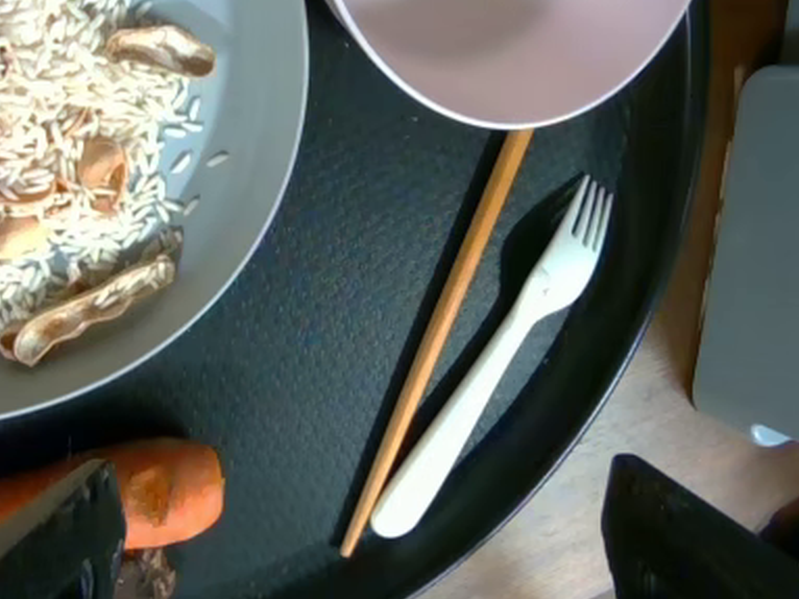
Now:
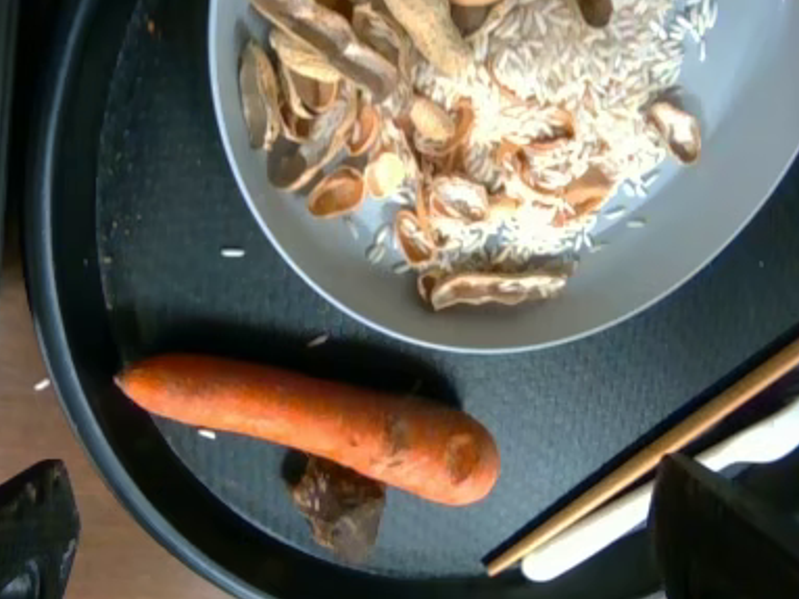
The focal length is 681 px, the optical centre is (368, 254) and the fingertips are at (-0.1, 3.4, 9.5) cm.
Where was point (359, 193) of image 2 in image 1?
out of view
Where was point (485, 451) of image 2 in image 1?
[181, 473]
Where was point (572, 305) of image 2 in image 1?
[193, 278]
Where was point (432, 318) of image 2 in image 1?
[40, 373]
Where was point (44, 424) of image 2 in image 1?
out of view
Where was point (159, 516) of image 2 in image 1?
out of view
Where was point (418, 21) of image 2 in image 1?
out of view
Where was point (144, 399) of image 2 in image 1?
out of view
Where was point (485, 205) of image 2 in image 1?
out of view
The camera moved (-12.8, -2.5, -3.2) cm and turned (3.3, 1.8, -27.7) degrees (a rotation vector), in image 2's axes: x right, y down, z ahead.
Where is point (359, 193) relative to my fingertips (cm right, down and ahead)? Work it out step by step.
In image 1: out of view, so can't triangulate
Depth by eye ≈ 19.7 cm
Right of the camera = (x - centre x) * depth / focal length = (359 - 368) * 19.7 / 681 = -0.3 cm
Down from the camera = (y - centre y) * depth / focal length = (193 - 254) * 19.7 / 681 = -1.8 cm
Offset = (right, down, depth) - fingertips = (-0.3, -1.8, 19.7) - (-0.1, 3.4, 9.5) = (-0.2, -5.2, 10.2) cm
Would closing now pinch that exact spot? no
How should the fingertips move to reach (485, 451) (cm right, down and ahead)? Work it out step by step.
In image 1: (181, 473)
Lens distortion: small
With the camera's turn undone = (181, 473) rotated by (-3.3, -1.8, 27.7) degrees = (63, 397)
Shift in x = 63 - 485 = -422 px
Pixels from centre = 63 - 368 = -305 px
Depth = (focal length * move right - pixels from centre * move ahead) / shift = (681 * (-12.8) - (-305) * (-3.2)) / (-422) = (-8716.8 - 976) / (-422) = -9692.8 / (-422) = 23.0 cm
Right of the camera = (x - centre x) * depth / focal length = (485 - 368) * 23.0 / 681 = 4.0 cm
Down from the camera = (y - centre y) * depth / focal length = (451 - 254) * 23.0 / 681 = 6.7 cm
Offset = (right, down, depth) - fingertips = (4.0, 6.7, 23.0) - (-0.1, 3.4, 9.5) = (4.1, 3.3, 13.5) cm
Would closing now pinch that exact spot? no
